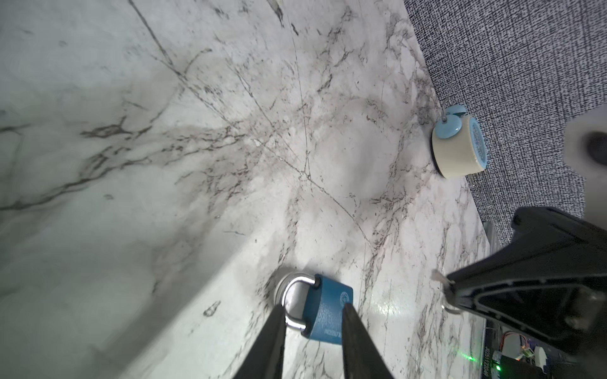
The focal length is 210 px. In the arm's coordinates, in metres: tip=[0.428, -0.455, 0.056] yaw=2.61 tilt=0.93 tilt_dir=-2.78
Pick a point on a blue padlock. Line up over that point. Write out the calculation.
Blue padlock: at (319, 324)
Going straight down, the gripper lands at: (260, 297)
Error right in the picture ~ 0.035 m
Error up in the picture ~ -0.018 m
Picture right, in the arm's axes = (cos(yaw), sin(yaw)) = (cos(2.61), sin(2.61)) = (-0.862, 0.507)
Picture up, in the arm's axes = (-sin(yaw), cos(yaw)) = (-0.507, -0.862)
Move = error right * picture right + error up * picture up = 0.035 * (-0.862, 0.507) + (-0.018) * (-0.507, -0.862) = (-0.021, 0.033) m
New position = tip + move = (0.428, -0.455) + (-0.021, 0.033) = (0.407, -0.422) m
Distance to move = sqrt((-0.021)**2 + 0.033**2) = 0.039 m
Lined up before moving (within 0.02 m)? 0.039 >= 0.02, so no
